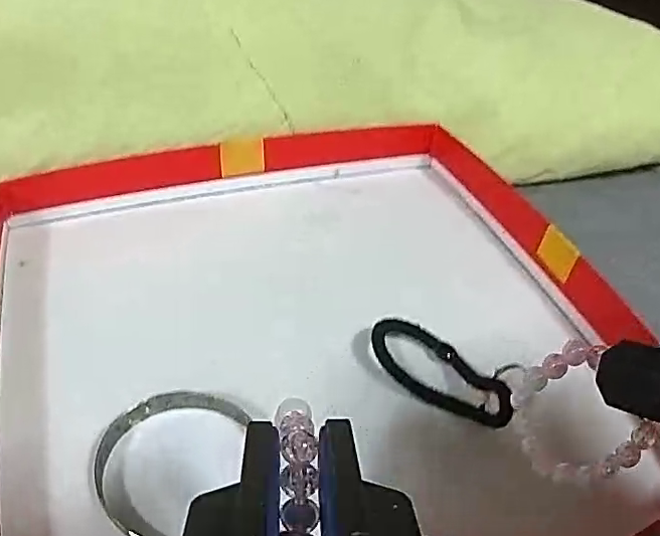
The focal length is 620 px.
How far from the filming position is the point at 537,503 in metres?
0.201

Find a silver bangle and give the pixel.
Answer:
(129, 476)

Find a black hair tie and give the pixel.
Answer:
[436,375]

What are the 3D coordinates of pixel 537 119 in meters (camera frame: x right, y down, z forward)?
(0.140, -0.099, 0.389)

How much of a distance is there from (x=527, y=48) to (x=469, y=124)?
0.261 ft

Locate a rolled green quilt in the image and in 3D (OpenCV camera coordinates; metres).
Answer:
[189, 43], at (-0.074, -0.121, 0.311)

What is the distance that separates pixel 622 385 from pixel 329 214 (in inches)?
8.01

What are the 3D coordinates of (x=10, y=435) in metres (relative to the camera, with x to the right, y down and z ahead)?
(-0.120, 0.064, 0.206)

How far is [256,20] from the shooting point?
1.066ft

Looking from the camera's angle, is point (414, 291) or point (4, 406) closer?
point (4, 406)

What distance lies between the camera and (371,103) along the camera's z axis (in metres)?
0.360

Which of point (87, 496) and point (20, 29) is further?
point (20, 29)

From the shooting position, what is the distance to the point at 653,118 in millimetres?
422

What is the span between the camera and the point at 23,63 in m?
0.277

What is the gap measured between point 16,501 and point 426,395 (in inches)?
6.17

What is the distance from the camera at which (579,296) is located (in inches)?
10.79

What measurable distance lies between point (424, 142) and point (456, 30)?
8.3 cm

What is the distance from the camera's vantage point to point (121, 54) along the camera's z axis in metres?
0.297

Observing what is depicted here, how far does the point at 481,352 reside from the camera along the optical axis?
0.847 ft

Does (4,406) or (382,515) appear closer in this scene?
(382,515)
